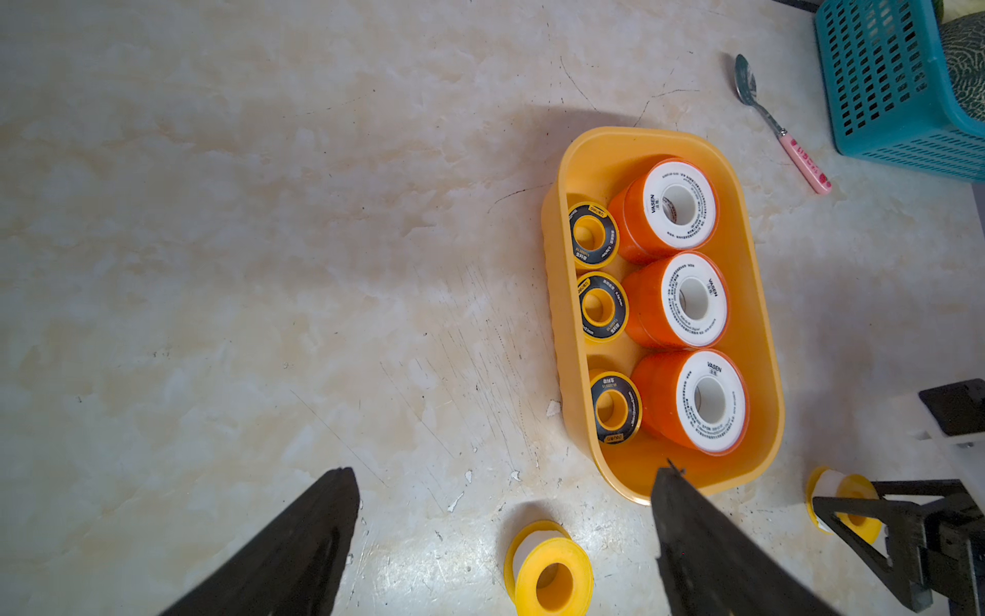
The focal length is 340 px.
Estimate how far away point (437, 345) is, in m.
0.258
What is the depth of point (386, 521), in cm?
23.1
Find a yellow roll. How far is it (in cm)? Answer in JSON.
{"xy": [549, 578], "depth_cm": 24.1}
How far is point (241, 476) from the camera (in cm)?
21.5
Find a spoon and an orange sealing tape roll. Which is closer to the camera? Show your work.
Spoon: pixel (812, 172), depth: about 38.1 cm
Orange sealing tape roll: pixel (689, 383), depth: about 24.8 cm
Depths: 24.8 < 38.1
Closer to the camera: orange sealing tape roll
